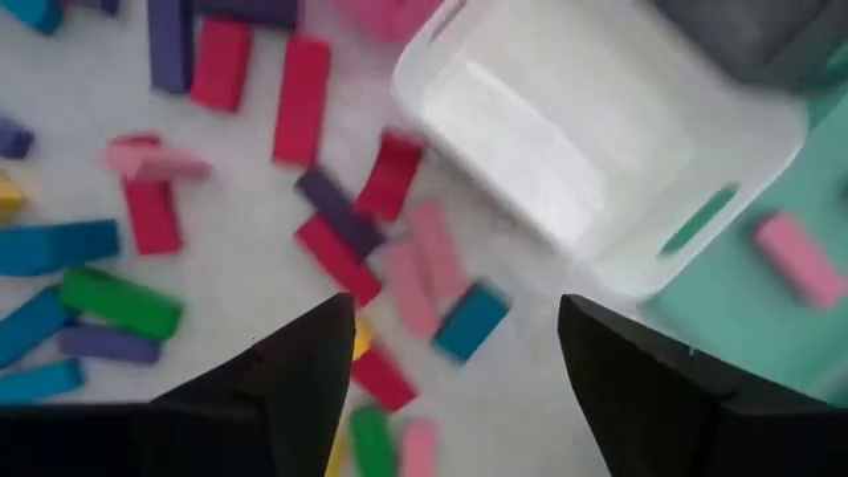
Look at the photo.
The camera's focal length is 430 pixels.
- If the green block at (96, 292) started tipping sideways toward the red block at (298, 113), which side of the green block at (96, 292), right or left as the camera sees it, would need a brace?
= right
- Trimming a strip off just one side edge, which side, left or right, would you crop to cut out the pink block at (796, 256) but keep the green block at (96, 292)?
= right
- If the blue block at (481, 309) is towed to the right on screen, is it being pulled toward the pink block at (796, 256)?
= yes
- Rotate the picture so its right edge becomes the top. Is the blue block at (481, 309) now above or below the red block at (298, 113)?
= above
- If you spun the picture half a turn, which of the red block at (298, 113) or the pink block at (796, 256) would sit higher in the frame?
= the pink block
